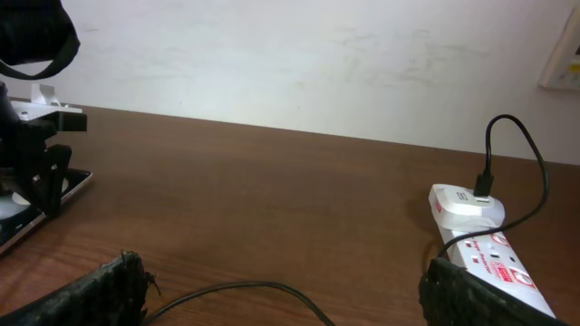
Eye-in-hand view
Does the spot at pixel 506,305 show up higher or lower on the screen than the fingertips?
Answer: lower
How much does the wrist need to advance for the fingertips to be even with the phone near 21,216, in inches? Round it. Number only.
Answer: 8
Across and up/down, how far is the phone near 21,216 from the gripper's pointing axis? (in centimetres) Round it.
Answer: 29 to the left, 12 down
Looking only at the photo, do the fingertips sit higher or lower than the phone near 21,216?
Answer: lower
